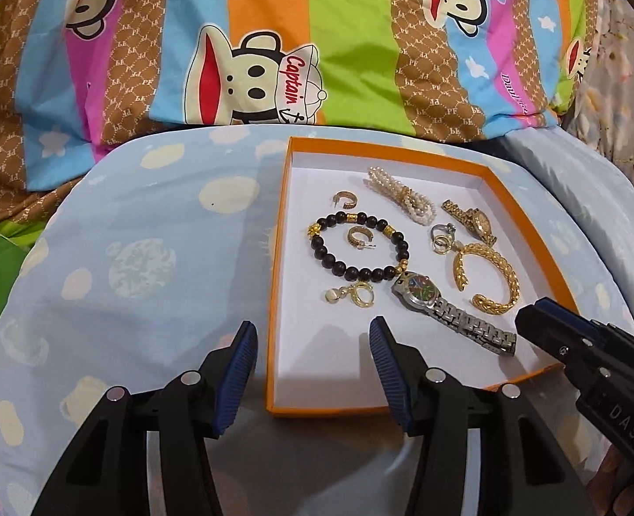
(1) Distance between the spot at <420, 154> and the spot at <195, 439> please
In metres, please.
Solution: Approx. 0.260 m.
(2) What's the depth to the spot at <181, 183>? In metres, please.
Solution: Approx. 0.208 m.
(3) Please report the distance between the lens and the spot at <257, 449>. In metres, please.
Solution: Approx. 0.095 m.
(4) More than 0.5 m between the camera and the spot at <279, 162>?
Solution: No.
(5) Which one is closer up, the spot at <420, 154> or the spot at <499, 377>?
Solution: The spot at <499, 377>.
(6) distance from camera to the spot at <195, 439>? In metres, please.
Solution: Approx. 0.052 m.
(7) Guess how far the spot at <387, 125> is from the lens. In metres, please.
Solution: Approx. 0.377 m.
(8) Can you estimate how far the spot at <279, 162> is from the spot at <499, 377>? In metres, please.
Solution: Approx. 0.245 m.
